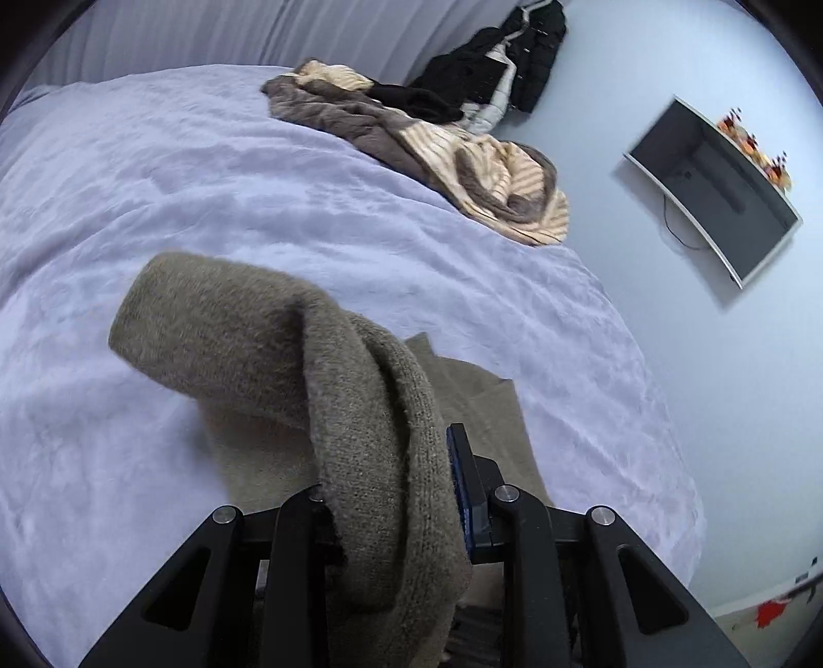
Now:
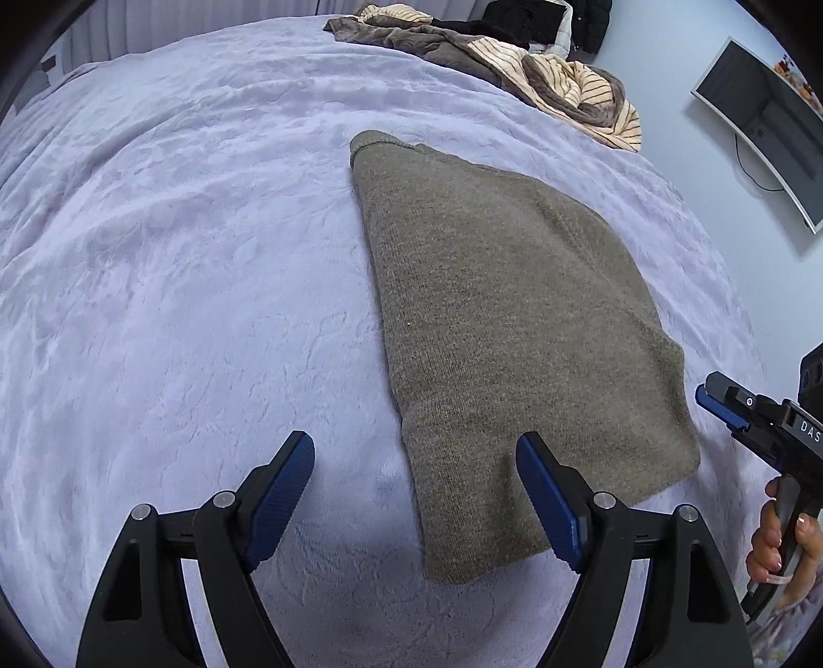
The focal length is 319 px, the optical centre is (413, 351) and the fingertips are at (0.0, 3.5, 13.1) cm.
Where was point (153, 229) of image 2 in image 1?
[91, 415]
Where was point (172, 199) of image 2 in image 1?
[101, 379]
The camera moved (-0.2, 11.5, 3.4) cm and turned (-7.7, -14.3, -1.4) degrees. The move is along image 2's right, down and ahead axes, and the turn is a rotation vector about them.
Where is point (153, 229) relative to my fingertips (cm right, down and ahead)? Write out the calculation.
Match in image 1: (91, 415)
Lens distortion: too large to triangulate
Estimated depth ≈ 17.4 cm
Right of the camera ≈ -20.4 cm
Down from the camera ≈ -9.6 cm
Offset = (right, down, depth) − fingertips = (-20.4, -9.6, 17.4) − (0.0, 3.5, 13.1) = (-20.4, -13.1, 4.3) cm
Would closing now pinch that exact spot? no
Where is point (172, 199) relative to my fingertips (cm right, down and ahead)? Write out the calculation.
Match in image 1: (101, 379)
Lens distortion: too large to triangulate
Estimated depth ≈ 18.4 cm
Right of the camera ≈ -19.9 cm
Down from the camera ≈ -12.5 cm
Offset = (right, down, depth) − fingertips = (-19.9, -12.5, 18.4) − (0.0, 3.5, 13.1) = (-19.9, -16.0, 5.3) cm
Would closing now pinch that exact spot? no
